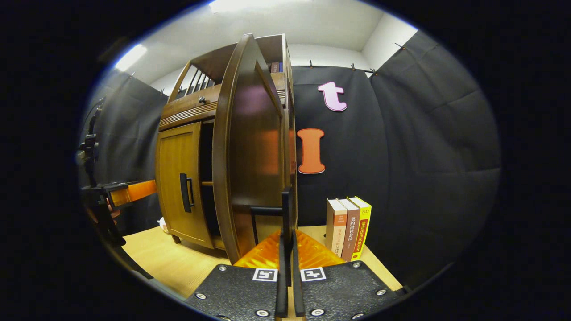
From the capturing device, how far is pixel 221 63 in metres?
0.62

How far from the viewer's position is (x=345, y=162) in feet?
2.80

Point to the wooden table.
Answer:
(169, 263)

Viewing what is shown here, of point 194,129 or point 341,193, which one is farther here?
point 341,193

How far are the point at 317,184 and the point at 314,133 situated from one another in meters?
0.36

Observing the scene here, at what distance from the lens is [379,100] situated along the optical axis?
2.698 ft

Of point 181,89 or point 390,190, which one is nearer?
point 390,190

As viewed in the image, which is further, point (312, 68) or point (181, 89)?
point (181, 89)

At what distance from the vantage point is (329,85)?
2.884 ft

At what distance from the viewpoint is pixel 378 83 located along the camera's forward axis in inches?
30.90

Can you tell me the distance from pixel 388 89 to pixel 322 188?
969mm

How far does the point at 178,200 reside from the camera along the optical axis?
43.4 centimetres

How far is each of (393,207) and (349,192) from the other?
0.36m

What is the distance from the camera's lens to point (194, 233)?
0.43m

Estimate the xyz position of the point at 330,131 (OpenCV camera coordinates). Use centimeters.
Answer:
(28.7, -23.6, 87.2)

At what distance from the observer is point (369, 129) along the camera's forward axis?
0.83 metres

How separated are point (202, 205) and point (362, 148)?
3.056 feet

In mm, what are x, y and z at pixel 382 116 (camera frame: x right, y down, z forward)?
(707, -394, 820)
